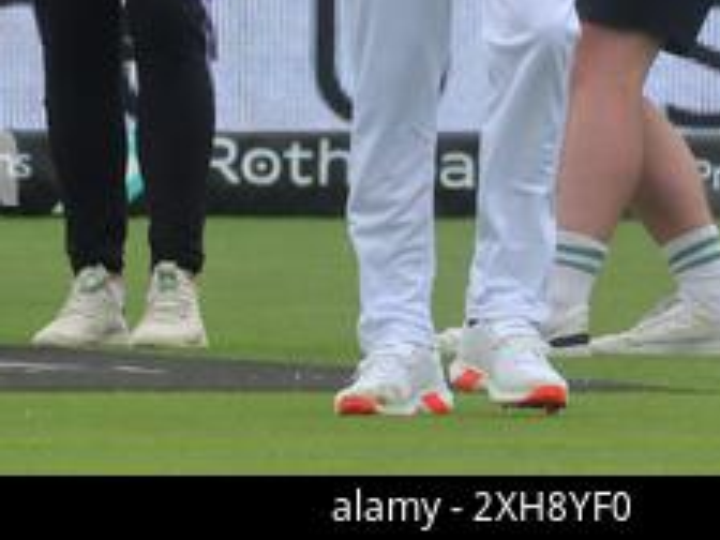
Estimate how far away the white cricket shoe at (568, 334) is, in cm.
1014.8
